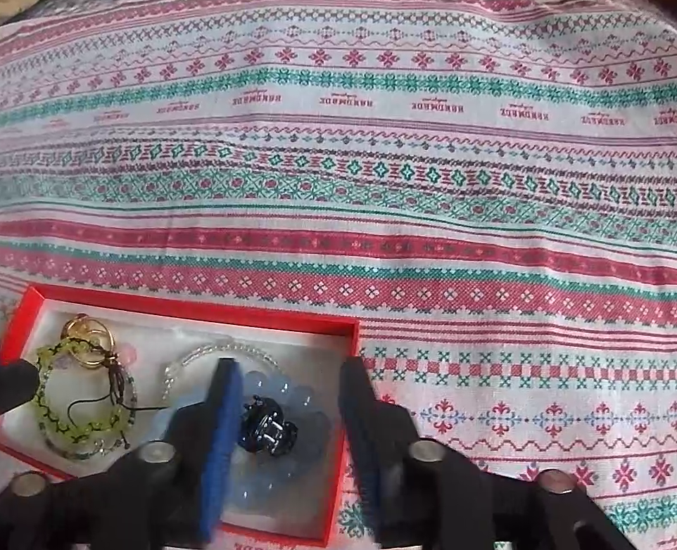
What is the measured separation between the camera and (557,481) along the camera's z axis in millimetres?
70

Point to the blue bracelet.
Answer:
(312, 420)

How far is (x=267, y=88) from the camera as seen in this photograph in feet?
1.049

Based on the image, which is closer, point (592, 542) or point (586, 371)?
point (592, 542)

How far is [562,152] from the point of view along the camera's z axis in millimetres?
290

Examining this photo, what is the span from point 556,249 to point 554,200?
0.047 metres

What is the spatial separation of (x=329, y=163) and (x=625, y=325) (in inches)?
8.60

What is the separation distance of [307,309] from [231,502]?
117 millimetres

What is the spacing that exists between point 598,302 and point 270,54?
0.311 metres

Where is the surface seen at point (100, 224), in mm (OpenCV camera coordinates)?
(-165, -35, 269)

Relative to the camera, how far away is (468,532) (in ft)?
0.196

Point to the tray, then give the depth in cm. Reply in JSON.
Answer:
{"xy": [185, 304], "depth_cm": 18.8}

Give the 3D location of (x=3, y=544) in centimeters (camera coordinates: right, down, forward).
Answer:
(-5.5, 4.8, 4.7)

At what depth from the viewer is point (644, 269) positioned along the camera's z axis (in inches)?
9.33

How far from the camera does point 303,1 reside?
1.163 ft

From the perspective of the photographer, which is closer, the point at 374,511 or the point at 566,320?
the point at 374,511

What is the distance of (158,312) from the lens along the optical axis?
0.195 meters

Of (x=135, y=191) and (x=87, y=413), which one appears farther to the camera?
(x=135, y=191)

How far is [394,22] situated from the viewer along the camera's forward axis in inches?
13.43
